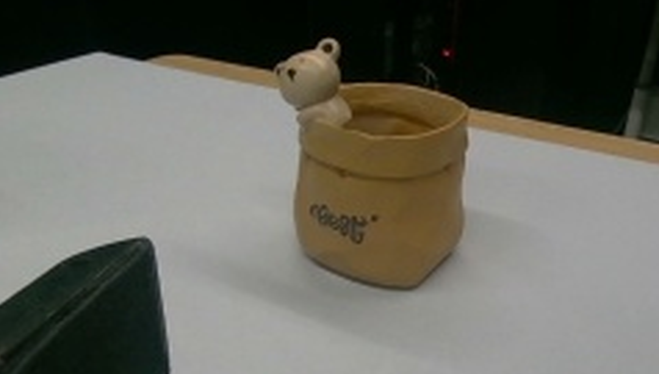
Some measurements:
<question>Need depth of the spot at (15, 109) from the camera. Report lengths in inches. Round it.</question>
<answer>Depth: 21 in.</answer>
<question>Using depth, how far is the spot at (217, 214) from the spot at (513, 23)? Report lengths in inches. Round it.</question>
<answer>59 in</answer>
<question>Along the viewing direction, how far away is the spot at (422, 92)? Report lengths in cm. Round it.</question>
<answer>About 30 cm.</answer>
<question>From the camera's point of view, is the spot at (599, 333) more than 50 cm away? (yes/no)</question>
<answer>No</answer>
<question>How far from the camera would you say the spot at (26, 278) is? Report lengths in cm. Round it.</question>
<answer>It's 31 cm away.</answer>
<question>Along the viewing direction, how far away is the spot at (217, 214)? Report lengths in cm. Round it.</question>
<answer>Looks like 36 cm.</answer>
